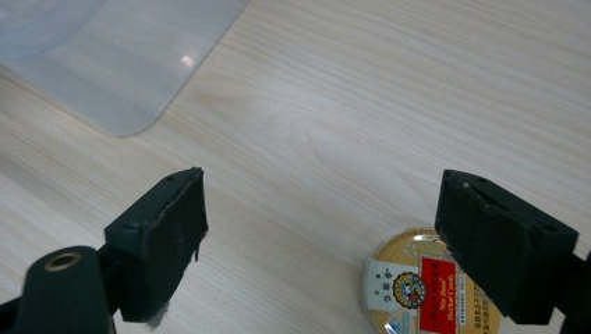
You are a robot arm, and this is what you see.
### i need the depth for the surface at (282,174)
In camera coordinates, the surface at (282,174) has a depth of 210 millimeters.

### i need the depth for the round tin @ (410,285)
In camera coordinates, the round tin @ (410,285) has a depth of 161 millimeters.

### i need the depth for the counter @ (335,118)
In camera coordinates, the counter @ (335,118) has a depth of 223 millimeters.

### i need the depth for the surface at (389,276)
In camera coordinates, the surface at (389,276) has a depth of 163 millimeters.

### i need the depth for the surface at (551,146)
In camera coordinates, the surface at (551,146) has a depth of 210 millimeters.

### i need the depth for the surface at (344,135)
In camera coordinates, the surface at (344,135) has a depth of 218 millimeters.

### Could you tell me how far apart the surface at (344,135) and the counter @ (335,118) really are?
As the crow flies, the surface at (344,135) to the counter @ (335,118) is 15 millimeters.

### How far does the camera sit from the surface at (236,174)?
The camera is separated from the surface at (236,174) by 211 millimeters.

